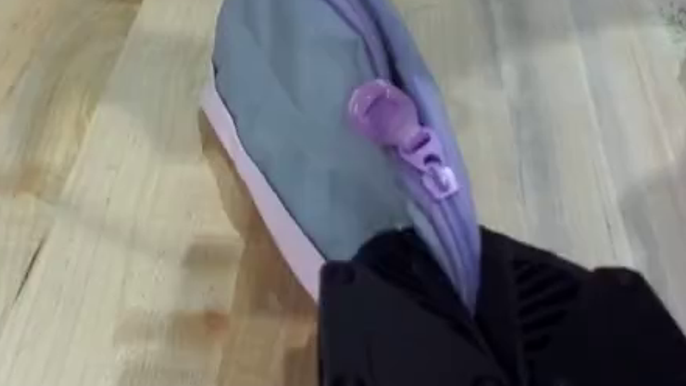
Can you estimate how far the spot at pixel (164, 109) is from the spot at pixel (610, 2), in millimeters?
319

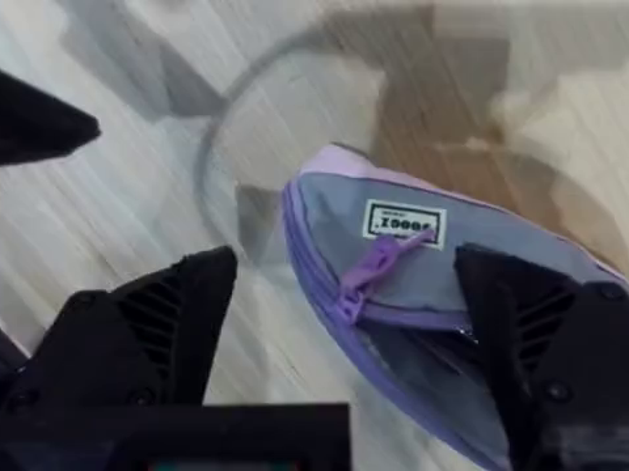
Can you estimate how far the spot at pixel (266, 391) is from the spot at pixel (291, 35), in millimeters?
243

